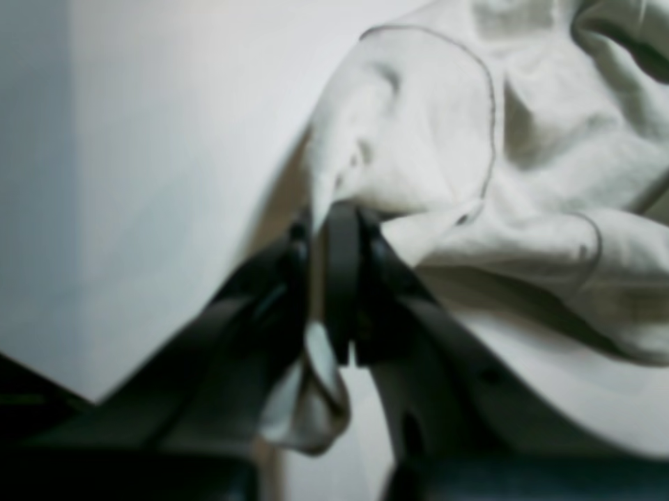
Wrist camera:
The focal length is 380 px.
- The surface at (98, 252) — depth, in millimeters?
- 143 millimeters.
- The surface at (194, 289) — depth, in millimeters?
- 146 millimeters.
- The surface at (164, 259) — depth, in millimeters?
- 146 millimeters.
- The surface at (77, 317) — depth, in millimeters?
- 138 millimeters.
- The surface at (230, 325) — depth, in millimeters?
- 71 millimeters.
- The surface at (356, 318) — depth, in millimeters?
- 102 millimeters.
